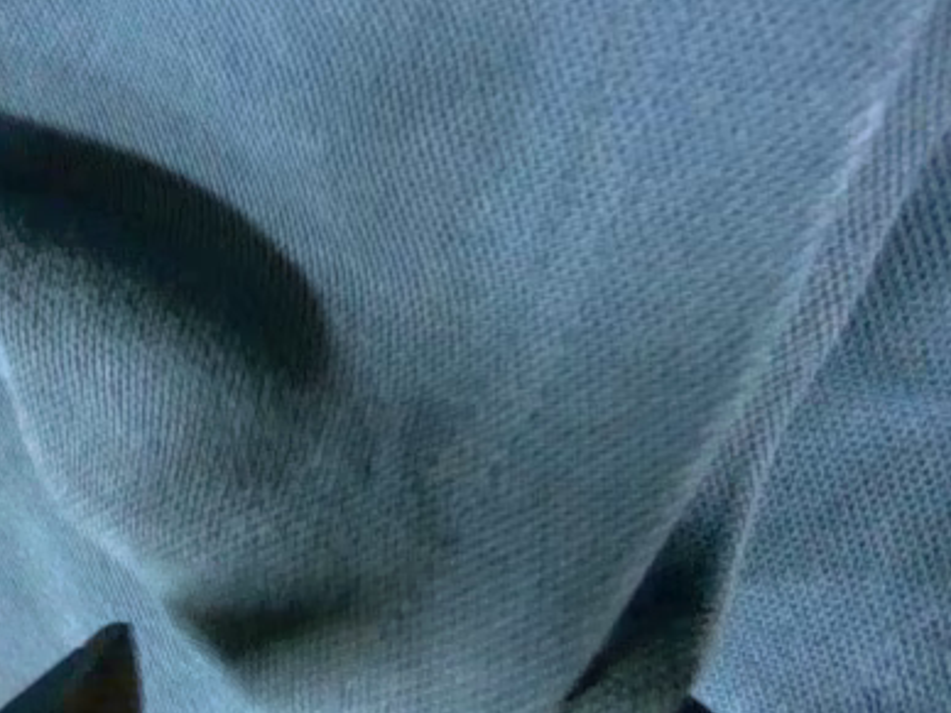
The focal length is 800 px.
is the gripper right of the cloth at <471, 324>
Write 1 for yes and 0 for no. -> 0
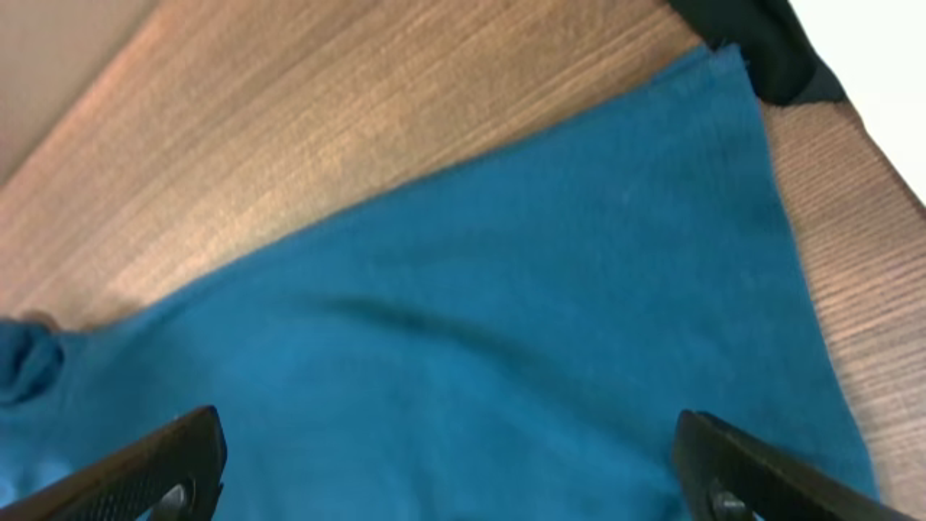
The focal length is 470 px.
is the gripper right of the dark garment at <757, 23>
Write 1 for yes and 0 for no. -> 0
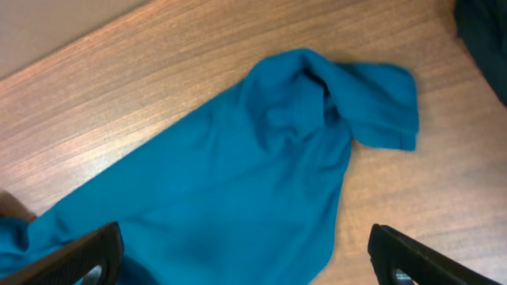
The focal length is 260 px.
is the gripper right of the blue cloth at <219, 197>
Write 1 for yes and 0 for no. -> 1
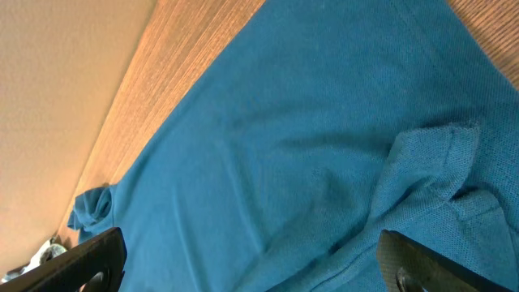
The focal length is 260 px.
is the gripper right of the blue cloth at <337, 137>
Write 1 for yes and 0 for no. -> 0
